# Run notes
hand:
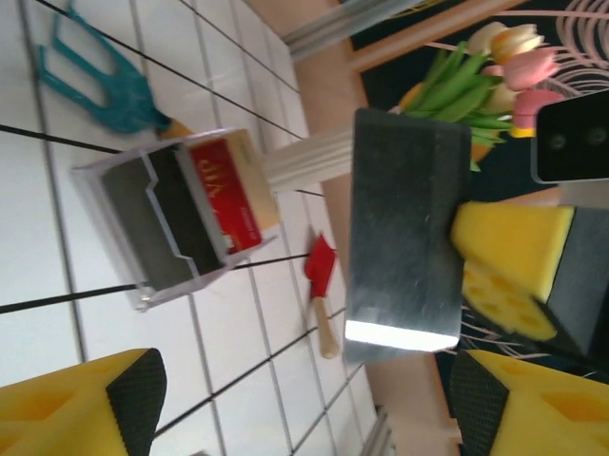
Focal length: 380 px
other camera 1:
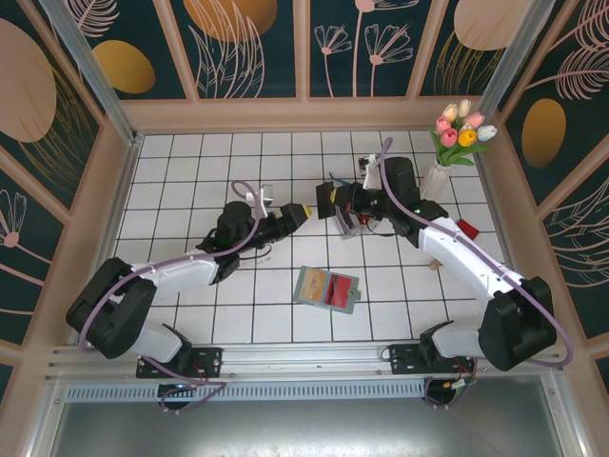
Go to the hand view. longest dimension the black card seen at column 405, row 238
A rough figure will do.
Best guess, 8 centimeters.
